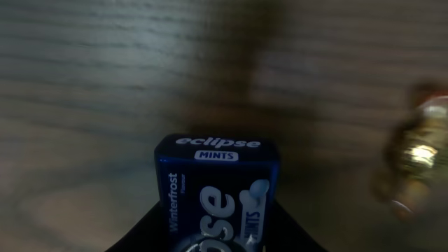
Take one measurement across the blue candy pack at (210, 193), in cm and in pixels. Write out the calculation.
Physical size ~ 3.4 cm
Endpoints: (159, 193), (274, 193)
Size in pixels = 274 - 159 = 115 px
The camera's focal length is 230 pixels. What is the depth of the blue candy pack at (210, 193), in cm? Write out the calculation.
Distance from the camera = focal length * physical size / size in pixels = 230 * 3.4 / 115 = 6.8 cm
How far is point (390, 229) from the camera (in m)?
0.116
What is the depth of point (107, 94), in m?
0.095
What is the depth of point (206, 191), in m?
0.066
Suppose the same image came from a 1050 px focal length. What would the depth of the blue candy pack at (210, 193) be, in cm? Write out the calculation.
Distance from the camera = focal length * physical size / size in pixels = 1050 * 3.4 / 115 = 31.0 cm
